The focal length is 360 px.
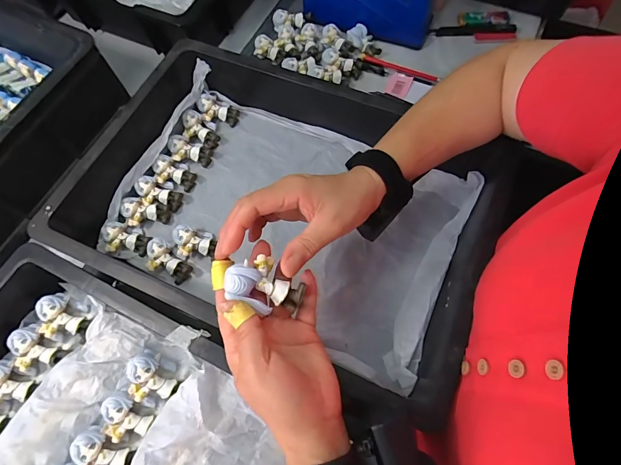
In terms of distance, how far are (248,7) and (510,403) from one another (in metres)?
0.629

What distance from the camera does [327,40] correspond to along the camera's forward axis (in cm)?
54.3

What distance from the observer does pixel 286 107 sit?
18.83 inches

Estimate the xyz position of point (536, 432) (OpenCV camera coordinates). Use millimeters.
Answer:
(131, 116, 208)

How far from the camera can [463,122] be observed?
336 mm

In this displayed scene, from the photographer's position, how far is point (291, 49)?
0.548 m

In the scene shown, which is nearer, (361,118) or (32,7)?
(361,118)

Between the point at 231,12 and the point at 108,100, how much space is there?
0.234 metres

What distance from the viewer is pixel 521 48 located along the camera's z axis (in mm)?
320

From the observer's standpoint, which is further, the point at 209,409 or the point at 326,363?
the point at 209,409

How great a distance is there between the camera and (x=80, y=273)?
0.352m

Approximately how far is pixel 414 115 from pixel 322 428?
0.279 metres

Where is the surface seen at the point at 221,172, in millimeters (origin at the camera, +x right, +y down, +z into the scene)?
(-122, -83, 493)

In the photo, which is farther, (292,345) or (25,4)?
(25,4)

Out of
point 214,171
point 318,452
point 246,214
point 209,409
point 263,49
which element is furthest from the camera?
point 263,49

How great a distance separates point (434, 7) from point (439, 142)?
0.340 m

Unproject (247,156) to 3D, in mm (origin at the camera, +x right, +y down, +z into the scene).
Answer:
(-89, -107, 501)

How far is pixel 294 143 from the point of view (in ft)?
1.654

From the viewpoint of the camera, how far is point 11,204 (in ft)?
1.428

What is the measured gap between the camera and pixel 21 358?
36.5 centimetres

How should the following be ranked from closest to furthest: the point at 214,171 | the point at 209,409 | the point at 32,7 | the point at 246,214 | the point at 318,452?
1. the point at 318,452
2. the point at 246,214
3. the point at 209,409
4. the point at 214,171
5. the point at 32,7

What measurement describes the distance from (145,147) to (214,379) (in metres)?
0.313

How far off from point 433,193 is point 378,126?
108mm
